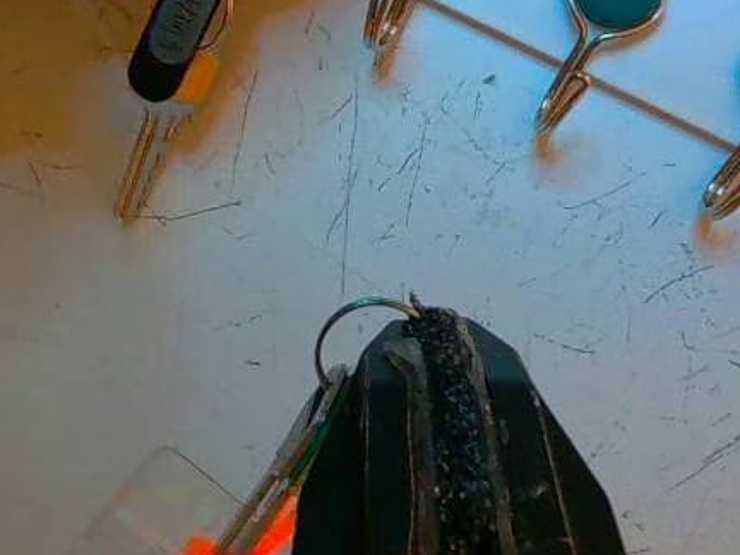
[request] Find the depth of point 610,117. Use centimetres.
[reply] Approximately 16.9 centimetres.
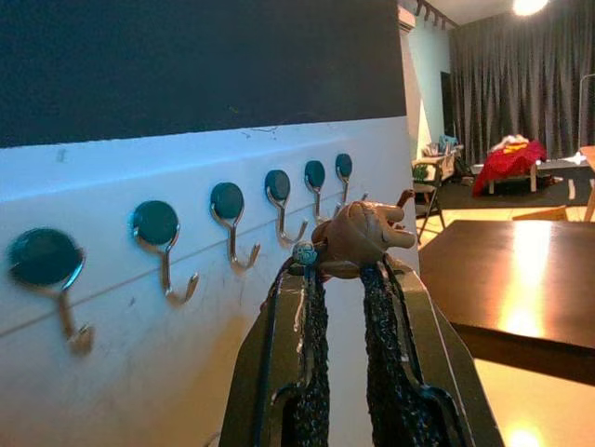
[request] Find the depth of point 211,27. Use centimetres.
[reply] Approximately 16.7 centimetres.
